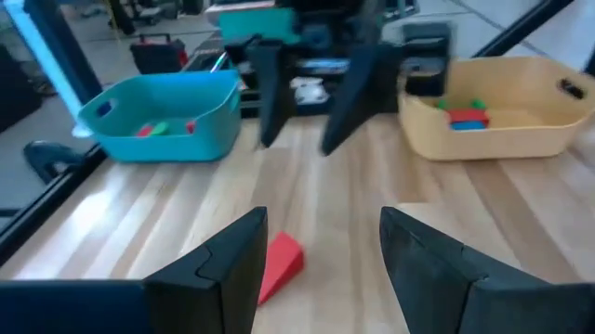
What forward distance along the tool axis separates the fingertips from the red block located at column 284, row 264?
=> 12.0 centimetres or so.
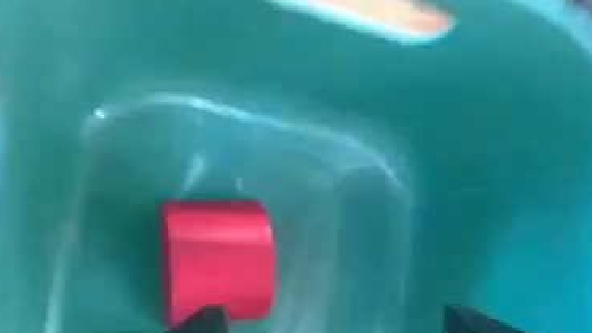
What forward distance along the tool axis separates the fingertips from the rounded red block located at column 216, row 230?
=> 3.4 centimetres or so.
